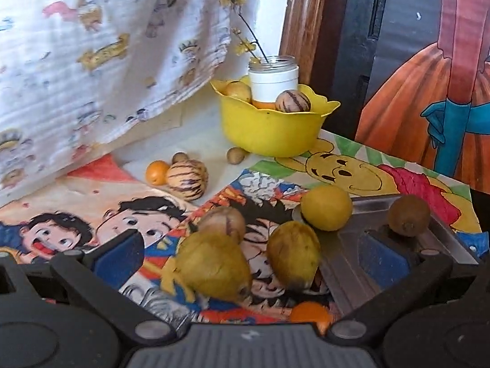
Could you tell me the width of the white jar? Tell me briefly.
78mm, roughly.
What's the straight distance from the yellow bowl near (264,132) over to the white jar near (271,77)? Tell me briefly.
87mm or so.
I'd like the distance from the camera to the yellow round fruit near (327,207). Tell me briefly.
Somewhere near 376mm.
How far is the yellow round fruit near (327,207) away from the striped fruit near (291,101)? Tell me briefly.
Just about 178mm.
